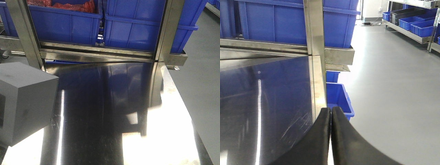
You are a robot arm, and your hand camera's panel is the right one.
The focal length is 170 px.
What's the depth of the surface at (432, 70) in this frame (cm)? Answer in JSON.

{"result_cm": 224.4}

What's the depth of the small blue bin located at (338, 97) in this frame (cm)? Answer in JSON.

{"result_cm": 126.2}

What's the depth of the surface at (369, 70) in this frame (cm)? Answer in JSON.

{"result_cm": 227.5}

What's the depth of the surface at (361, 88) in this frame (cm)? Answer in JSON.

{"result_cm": 187.4}

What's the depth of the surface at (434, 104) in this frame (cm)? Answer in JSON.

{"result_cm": 160.7}

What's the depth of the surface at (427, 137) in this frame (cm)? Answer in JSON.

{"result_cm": 126.4}

